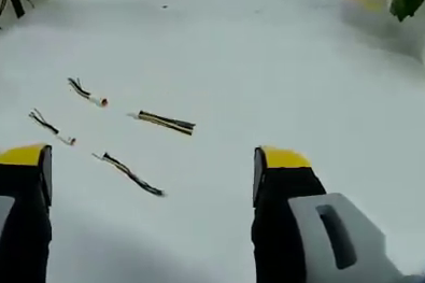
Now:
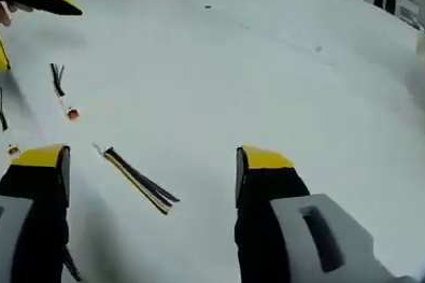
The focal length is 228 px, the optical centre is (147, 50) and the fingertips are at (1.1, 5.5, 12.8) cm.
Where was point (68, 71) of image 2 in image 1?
[82, 80]
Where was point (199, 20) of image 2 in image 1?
[160, 21]
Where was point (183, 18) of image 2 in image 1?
[148, 21]
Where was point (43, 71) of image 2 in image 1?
[64, 85]
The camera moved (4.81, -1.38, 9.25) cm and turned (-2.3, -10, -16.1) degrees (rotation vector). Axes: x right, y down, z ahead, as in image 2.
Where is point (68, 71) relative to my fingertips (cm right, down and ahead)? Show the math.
In image 1: (82, 80)
Lens distortion: small
With the camera's turn undone = (82, 80) rotated by (2.3, 10, 16.1) degrees = (119, 57)
Shift in x = 119 - 68 = 51 px
Pixels from centre = 119 - 147 = -28 px
Depth = (focal length * move right - pixels from centre * move ahead) / shift = (228 * 4.81 - (-28) * 9.25) / 51 = (1096.68 - (-259)) / 51 = 1355.68 / 51 = 26.6 cm
Right of the camera ≈ -9.8 cm
Down from the camera ≈ 2.6 cm
Offset = (right, down, depth) - fingertips = (-9.8, 2.6, 26.6) - (1.1, 5.5, 12.8) = (-10.9, -2.9, 13.8) cm
Between the fingers? no
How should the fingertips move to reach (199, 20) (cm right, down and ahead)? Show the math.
In image 1: (160, 21)
Lens distortion: too large to triangulate
Depth ≈ 35.9 cm
Right of the camera = (x - centre x) * depth / focal length = (199 - 147) * 35.9 / 228 = 8.2 cm
Down from the camera = (y - centre y) * depth / focal length = (20 - 50) * 35.9 / 228 = -4.7 cm
Offset = (right, down, depth) - fingertips = (8.2, -4.7, 35.9) - (1.1, 5.5, 12.8) = (7.1, -10.2, 23.1) cm
Between the fingers? no
